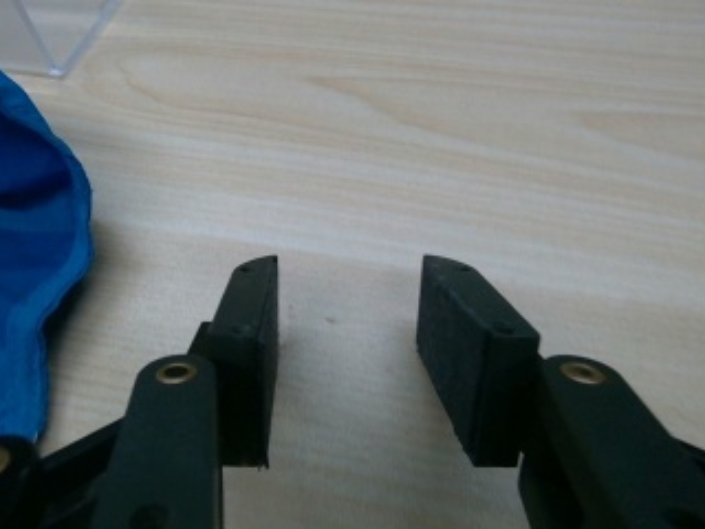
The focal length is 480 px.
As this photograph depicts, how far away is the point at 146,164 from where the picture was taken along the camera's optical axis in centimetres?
13.9

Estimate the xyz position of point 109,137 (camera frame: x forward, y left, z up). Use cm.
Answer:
(14.4, 7.7, 4.0)

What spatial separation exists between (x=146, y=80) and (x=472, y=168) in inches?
4.44

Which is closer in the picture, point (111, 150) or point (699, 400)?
point (699, 400)

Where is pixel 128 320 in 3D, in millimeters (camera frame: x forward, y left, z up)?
(112, 54, -14)

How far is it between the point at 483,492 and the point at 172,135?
128 millimetres

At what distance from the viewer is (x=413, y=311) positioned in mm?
118

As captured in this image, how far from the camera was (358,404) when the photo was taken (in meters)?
0.10

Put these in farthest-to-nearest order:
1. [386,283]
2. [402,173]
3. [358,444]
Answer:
[402,173], [386,283], [358,444]

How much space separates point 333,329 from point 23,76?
5.74 inches

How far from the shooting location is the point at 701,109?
0.528ft

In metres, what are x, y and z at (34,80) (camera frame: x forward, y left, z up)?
(0.157, 0.112, 0.065)

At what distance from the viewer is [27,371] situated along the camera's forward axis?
0.10 m

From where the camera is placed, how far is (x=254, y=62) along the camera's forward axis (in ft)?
0.55

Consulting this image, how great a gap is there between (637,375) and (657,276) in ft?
0.10

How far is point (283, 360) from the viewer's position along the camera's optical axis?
10.9 cm

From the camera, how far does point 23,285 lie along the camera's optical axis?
0.365 ft

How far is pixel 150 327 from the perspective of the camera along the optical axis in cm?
11.1

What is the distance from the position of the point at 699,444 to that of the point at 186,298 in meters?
0.12

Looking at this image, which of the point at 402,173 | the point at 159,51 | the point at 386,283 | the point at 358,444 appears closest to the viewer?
the point at 358,444

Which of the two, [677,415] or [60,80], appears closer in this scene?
[677,415]

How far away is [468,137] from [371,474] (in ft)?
0.33

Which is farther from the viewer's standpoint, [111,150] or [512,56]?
[512,56]
